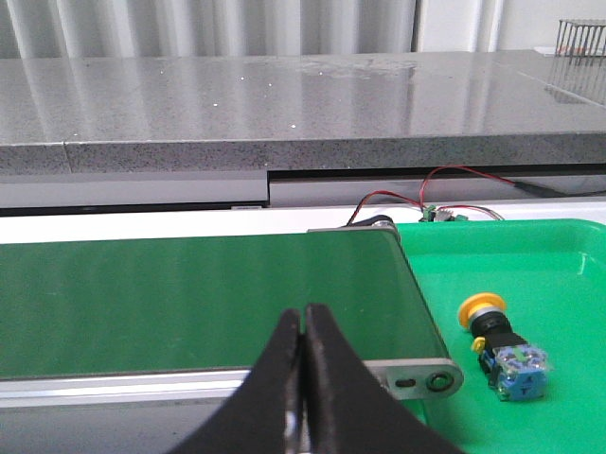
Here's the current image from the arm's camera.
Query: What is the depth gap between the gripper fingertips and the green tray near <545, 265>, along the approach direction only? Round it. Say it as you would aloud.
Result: thirty-two centimetres
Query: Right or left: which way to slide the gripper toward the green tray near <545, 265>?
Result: right
